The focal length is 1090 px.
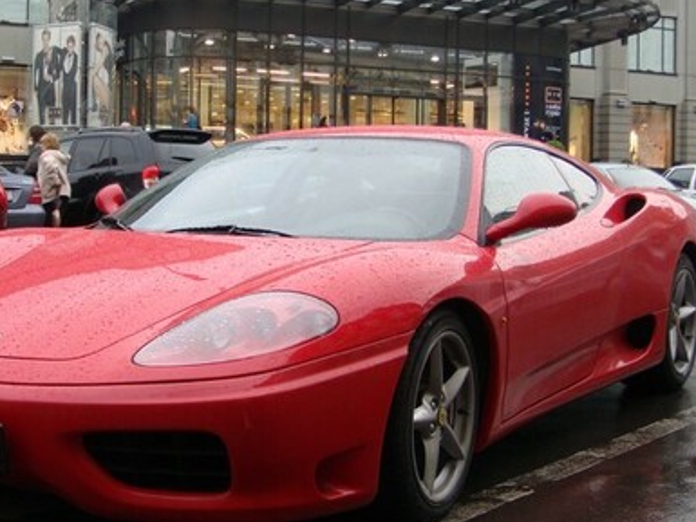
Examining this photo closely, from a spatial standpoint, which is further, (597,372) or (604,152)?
(604,152)

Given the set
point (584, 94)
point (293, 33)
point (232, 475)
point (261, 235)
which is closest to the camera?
point (232, 475)

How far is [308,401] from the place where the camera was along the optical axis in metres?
3.01

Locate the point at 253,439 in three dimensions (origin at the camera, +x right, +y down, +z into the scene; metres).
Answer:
(-0.25, 0.48, 2.93)

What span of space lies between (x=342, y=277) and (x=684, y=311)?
3.04 m

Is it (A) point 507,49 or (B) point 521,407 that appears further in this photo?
(A) point 507,49

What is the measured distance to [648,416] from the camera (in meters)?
5.30

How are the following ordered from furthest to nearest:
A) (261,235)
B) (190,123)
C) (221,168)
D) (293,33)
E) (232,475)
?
(293,33) → (190,123) → (221,168) → (261,235) → (232,475)

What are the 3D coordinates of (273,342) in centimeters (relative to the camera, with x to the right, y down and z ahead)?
(-21, 23, 305)

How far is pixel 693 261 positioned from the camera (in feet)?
19.4

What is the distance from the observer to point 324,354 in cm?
309

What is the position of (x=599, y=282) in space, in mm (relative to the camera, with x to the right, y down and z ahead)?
(1062, 91, 4683)

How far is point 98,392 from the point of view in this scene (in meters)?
2.90

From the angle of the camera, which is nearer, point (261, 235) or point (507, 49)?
point (261, 235)

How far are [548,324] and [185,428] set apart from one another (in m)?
1.82

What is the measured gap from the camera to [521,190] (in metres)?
4.58

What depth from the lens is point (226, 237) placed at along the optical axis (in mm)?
3851

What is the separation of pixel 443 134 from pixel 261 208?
88 centimetres

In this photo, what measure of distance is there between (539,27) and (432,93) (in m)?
4.07

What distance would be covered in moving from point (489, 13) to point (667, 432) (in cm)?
2811

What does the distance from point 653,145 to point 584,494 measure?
3883 cm

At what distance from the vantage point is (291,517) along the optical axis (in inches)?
121

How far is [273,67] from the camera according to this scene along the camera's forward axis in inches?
1184
